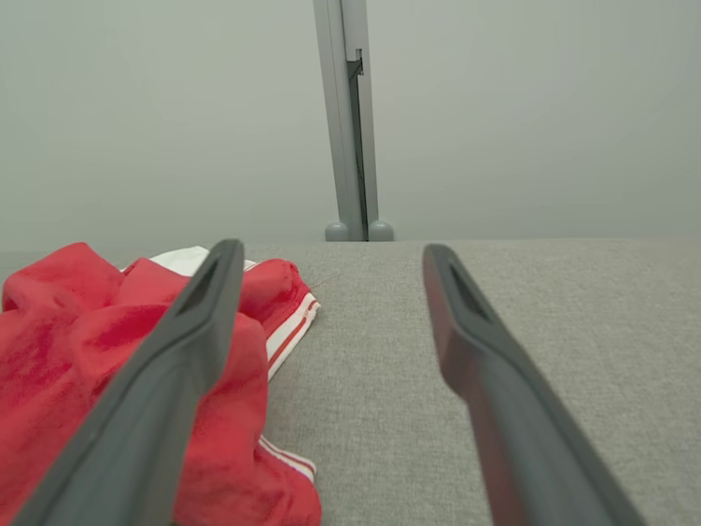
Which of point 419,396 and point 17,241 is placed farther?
point 17,241

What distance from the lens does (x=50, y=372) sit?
18.0 centimetres

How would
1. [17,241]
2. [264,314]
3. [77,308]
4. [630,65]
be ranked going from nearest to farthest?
[77,308]
[264,314]
[630,65]
[17,241]

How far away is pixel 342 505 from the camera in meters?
0.204

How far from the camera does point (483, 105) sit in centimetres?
59.9

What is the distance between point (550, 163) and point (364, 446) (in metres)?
0.535

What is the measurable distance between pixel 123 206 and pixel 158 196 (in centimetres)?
7.3

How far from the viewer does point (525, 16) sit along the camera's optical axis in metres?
0.534

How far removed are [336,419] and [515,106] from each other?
0.508 meters

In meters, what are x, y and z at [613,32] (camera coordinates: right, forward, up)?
(0.318, 0.531, 0.279)

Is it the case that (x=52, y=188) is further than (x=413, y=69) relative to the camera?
Yes

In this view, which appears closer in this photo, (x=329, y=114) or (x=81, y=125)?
(x=329, y=114)

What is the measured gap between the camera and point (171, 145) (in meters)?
0.689

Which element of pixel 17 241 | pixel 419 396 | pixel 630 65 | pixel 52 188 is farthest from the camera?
pixel 17 241

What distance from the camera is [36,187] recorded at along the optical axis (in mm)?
766

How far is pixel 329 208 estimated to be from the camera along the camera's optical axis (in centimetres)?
71.4

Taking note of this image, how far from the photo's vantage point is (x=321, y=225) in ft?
2.398

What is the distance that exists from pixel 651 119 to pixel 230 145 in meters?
0.581

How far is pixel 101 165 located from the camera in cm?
72.5

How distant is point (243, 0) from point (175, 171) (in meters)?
0.283

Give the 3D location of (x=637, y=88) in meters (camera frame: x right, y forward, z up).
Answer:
(0.361, 0.561, 0.220)

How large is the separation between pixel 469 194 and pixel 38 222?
0.763 metres

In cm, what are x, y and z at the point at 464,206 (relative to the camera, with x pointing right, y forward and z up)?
(16.9, 68.2, 8.7)
